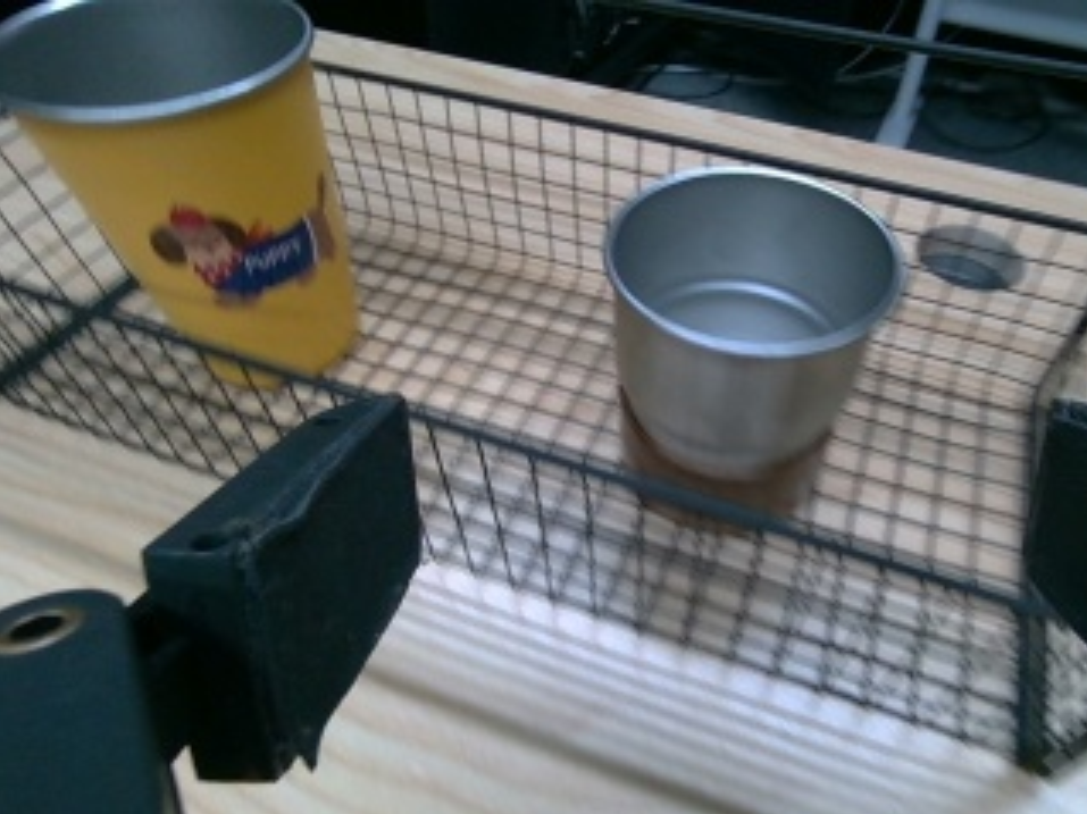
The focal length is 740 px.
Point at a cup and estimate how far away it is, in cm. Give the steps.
Position in the image: (754, 263)
Opposite edges: (658, 448), (798, 175)
Span in the image = √((798 − 658)² + (448 − 175)²) = 307 px
True span ≈ 9.1 cm
Depth = focal length × true span / span in the image = 740 × 9.1 / 307 = 21.9 cm
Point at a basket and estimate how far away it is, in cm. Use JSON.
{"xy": [860, 594], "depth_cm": 22.4}
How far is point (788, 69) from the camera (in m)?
1.582
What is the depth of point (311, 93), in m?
0.220
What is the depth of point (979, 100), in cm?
175.7
